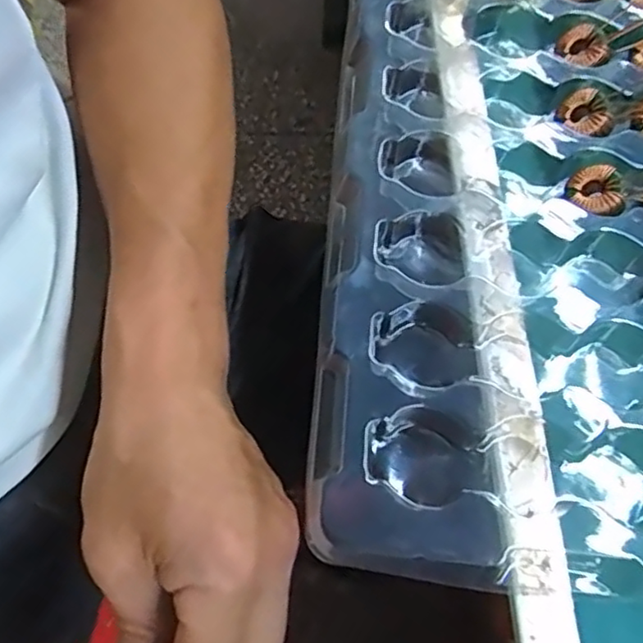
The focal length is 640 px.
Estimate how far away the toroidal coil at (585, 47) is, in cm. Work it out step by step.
Edge pixels: (554, 48), (610, 48)
Physical span ≈ 2.4 cm
Apparent span = 610 − 554 = 56 px
Distance from the camera = focal length × physical span ÷ apparent span = 640 × 2.4 ÷ 56 = 27.4 cm
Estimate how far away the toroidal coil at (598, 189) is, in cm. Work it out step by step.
Edge pixels: (565, 189), (622, 189)
Physical span ≈ 2.2 cm
Apparent span = 622 − 565 = 57 px
Distance from the camera = focal length × physical span ÷ apparent span = 640 × 2.2 ÷ 57 = 24.7 cm
